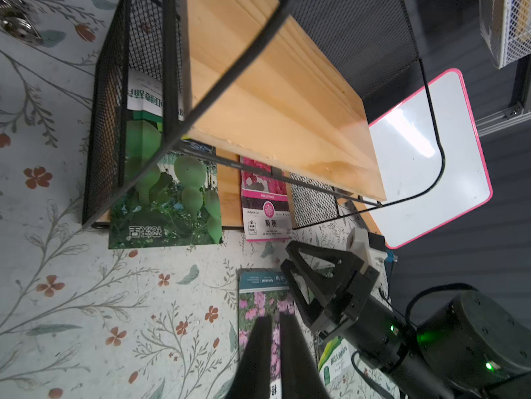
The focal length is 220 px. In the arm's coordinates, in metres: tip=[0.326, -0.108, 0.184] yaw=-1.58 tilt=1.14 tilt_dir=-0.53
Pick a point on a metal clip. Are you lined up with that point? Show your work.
Metal clip: at (20, 20)
Spot straight below the gripper: (133, 319)
Error right in the image ≈ -0.143 m
Error up in the image ≈ 0.214 m
Image right, in the arm's axes = (cos(yaw), sin(yaw)) = (cos(-1.58), sin(-1.58)) = (-0.009, -1.000)
Image up, in the arm's axes = (-sin(yaw), cos(yaw)) = (1.000, -0.009)
Move = error right · image right + error up · image up = -0.143 · (-0.009, -1.000) + 0.214 · (1.000, -0.009) = (0.215, 0.141) m
Target = tip + move = (0.326, -0.108) + (0.215, 0.141) = (0.541, 0.033) m
Distance to move = √(0.215² + 0.141²) = 0.257 m
Lined up (within 0.02 m)? 0.257 ≥ 0.02, so no
